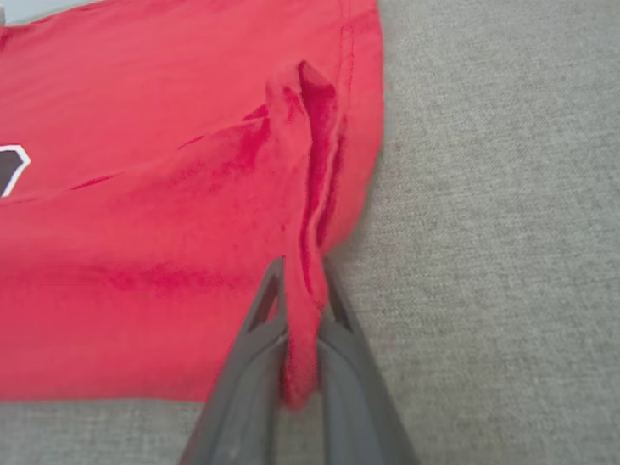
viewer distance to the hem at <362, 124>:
14.8 centimetres
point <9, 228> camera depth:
14.3 centimetres
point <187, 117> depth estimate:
17.6 centimetres
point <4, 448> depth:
10.6 centimetres
